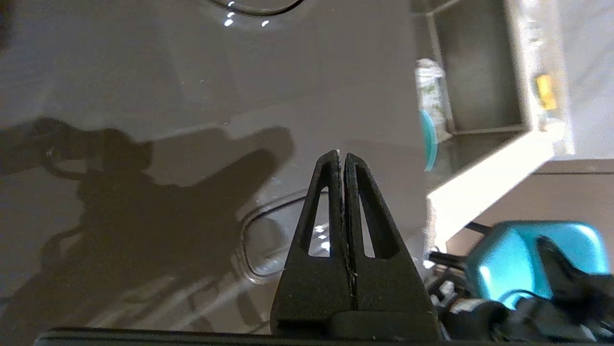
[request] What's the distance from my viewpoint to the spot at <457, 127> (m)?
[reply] 0.884 meters
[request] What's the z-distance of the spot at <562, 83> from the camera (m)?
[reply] 0.797 meters
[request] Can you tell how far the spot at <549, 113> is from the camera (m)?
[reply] 0.791 meters
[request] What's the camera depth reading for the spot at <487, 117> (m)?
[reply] 0.829 meters
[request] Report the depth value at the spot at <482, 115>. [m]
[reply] 0.834 meters
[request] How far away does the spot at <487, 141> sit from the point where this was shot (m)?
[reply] 0.740 meters
